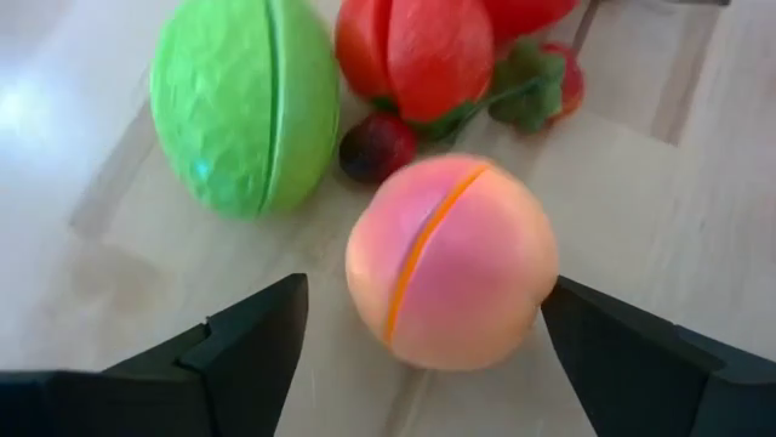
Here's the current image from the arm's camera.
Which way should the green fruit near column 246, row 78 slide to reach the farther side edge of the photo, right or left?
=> right
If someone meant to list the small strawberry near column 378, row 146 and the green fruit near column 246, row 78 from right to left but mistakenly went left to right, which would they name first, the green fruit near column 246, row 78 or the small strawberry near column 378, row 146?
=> the green fruit
